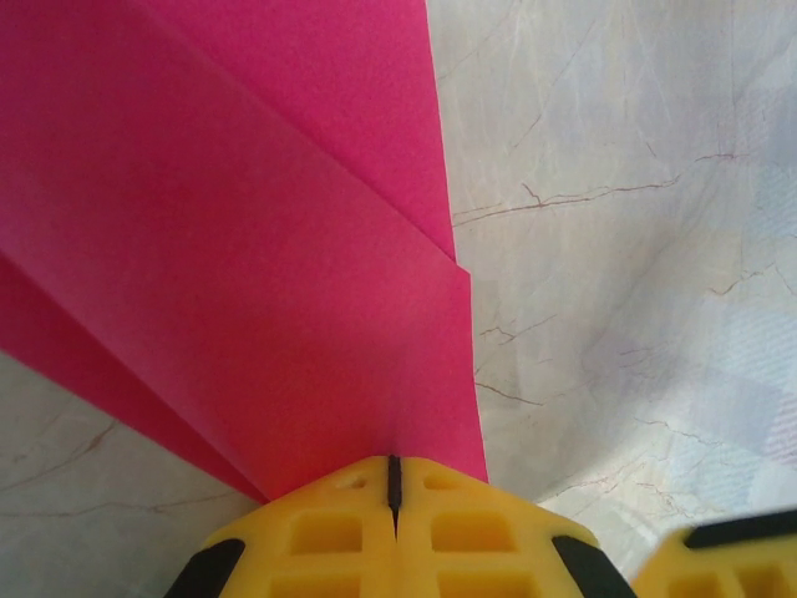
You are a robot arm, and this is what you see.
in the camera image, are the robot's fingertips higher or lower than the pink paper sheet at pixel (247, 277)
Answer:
lower
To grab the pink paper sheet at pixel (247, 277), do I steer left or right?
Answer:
left
